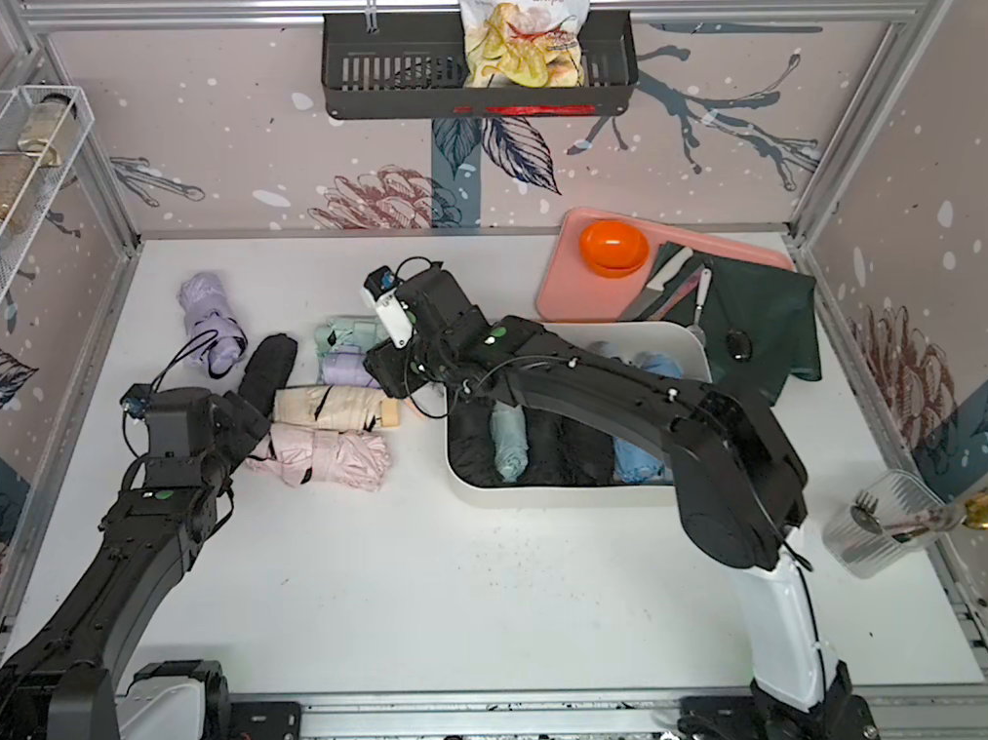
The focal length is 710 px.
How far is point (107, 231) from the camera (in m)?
1.231
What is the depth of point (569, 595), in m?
0.850
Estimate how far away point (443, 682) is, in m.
0.783
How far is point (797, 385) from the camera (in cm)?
102.3
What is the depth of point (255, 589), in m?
0.861
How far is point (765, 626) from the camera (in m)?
0.602
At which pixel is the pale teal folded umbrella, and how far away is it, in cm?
(512, 449), 89.6 cm
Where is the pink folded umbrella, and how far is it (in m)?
(301, 456), 0.908 m
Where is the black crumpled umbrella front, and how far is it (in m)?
(587, 448), 0.911 m
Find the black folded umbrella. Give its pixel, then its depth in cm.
(550, 436), 92.4 cm
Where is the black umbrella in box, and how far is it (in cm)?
(469, 423), 92.6 cm
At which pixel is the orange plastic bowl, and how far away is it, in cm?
(608, 250), 115.0 cm
